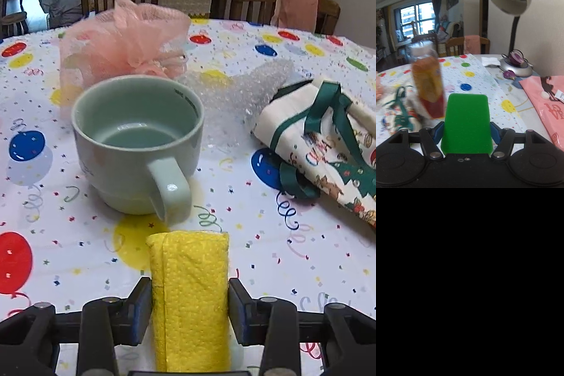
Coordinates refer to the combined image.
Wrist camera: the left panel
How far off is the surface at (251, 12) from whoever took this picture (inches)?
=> Maybe 35.9 inches.
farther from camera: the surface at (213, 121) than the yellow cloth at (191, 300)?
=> yes
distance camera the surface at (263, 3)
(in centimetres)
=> It's roughly 90.5 centimetres from the lens.
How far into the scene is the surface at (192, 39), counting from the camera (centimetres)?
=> 46.1 centimetres, roughly.
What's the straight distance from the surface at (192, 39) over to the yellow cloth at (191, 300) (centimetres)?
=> Straight line: 44.1 centimetres.
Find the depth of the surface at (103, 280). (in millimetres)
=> Estimated at 194 millimetres.
